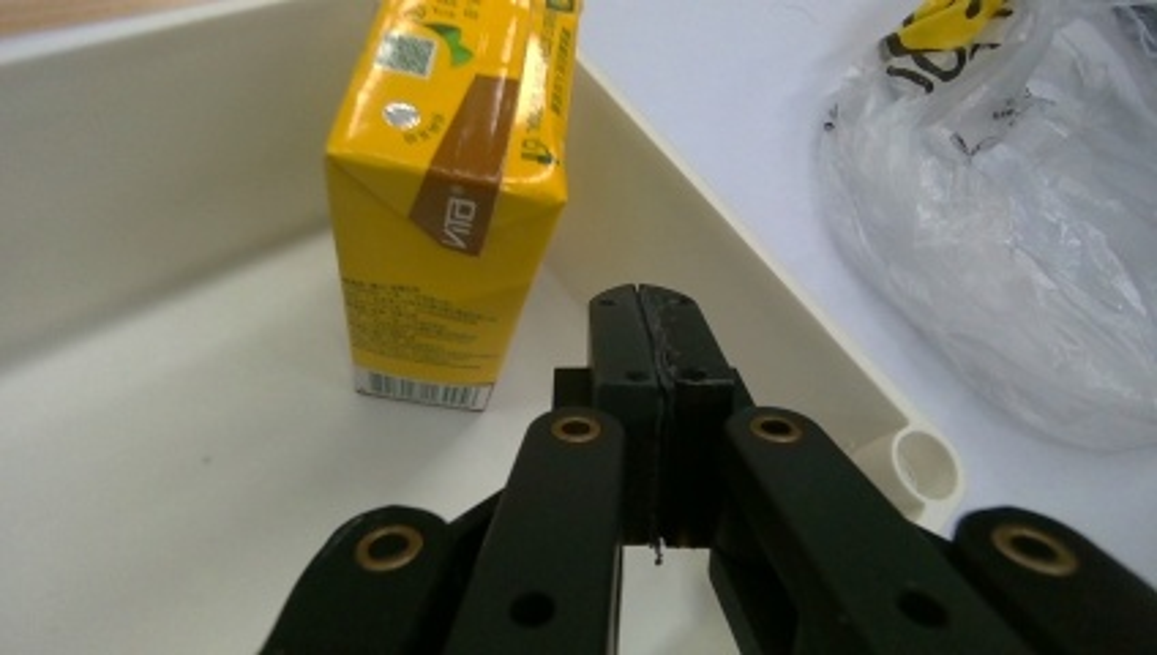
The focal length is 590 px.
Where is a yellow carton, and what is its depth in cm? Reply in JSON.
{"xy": [443, 151], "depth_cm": 10.3}
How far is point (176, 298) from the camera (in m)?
0.182
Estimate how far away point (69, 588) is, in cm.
14.7
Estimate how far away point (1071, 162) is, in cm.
34.6
